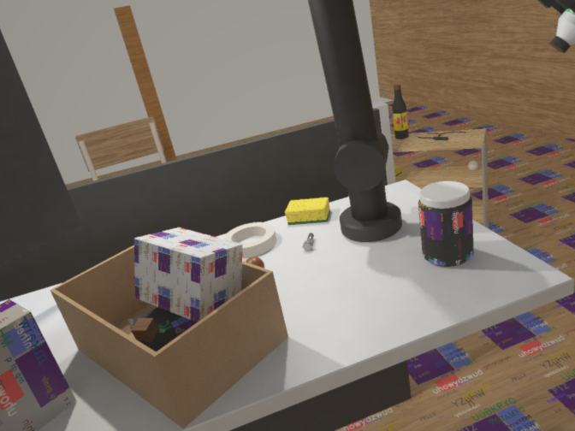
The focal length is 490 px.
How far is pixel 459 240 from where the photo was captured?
2.635ft

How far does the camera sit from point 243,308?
2.194 feet

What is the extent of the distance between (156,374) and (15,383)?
0.197 m

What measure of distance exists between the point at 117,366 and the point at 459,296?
52.3 cm

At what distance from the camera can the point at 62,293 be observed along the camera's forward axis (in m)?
0.791

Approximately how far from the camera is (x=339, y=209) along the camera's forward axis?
1124 mm

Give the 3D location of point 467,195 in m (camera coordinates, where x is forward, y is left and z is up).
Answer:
(0.786, -0.297, 0.033)

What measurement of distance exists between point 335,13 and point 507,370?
1.465m

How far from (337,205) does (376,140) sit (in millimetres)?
265

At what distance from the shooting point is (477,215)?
2.065 metres

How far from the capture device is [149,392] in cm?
65.8

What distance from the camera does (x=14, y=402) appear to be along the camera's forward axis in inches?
25.61

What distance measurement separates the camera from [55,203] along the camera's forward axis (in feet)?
3.104

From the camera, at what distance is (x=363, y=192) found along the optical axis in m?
0.943

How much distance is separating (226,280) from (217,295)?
0.079 feet

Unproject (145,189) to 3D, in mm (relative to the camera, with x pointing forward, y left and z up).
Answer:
(1174, 337, 62)

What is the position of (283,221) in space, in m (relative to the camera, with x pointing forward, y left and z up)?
(1.124, 0.008, -0.015)

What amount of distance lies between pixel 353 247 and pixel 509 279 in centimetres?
29.8
